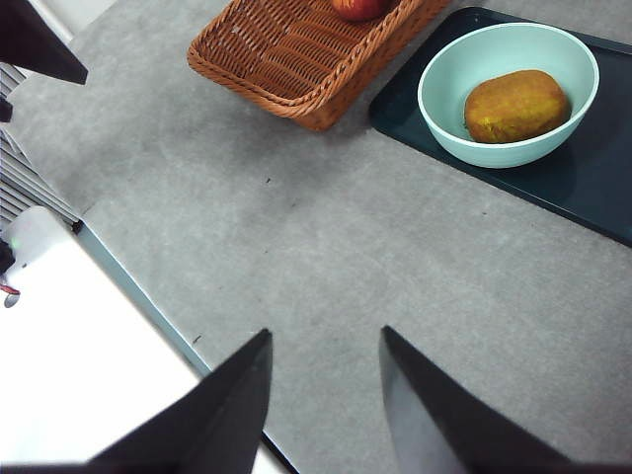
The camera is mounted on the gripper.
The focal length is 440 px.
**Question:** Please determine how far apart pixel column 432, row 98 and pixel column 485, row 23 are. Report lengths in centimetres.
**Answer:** 14.5 centimetres.

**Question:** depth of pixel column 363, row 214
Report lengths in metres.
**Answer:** 0.372 metres.

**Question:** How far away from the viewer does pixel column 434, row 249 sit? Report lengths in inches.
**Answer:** 13.3 inches.

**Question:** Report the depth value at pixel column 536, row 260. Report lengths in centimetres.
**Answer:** 31.2 centimetres.

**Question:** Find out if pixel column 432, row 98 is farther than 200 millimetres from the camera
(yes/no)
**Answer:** Yes.

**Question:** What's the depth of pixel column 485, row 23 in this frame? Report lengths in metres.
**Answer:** 0.429 metres.

